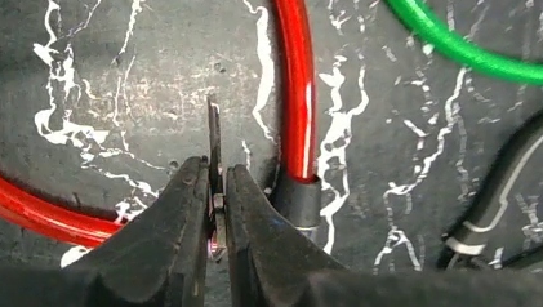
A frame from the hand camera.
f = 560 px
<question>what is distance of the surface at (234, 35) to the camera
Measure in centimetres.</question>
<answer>Approximately 24.7cm</answer>
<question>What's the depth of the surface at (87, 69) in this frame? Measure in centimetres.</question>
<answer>Approximately 22.5cm</answer>
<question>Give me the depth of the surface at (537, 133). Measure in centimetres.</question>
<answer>Approximately 34.3cm</answer>
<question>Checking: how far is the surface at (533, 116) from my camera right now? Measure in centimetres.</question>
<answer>Approximately 34.7cm</answer>
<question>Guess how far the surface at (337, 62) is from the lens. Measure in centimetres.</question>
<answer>Approximately 27.5cm</answer>
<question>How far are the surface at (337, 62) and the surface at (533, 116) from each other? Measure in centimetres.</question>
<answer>Approximately 14.6cm</answer>
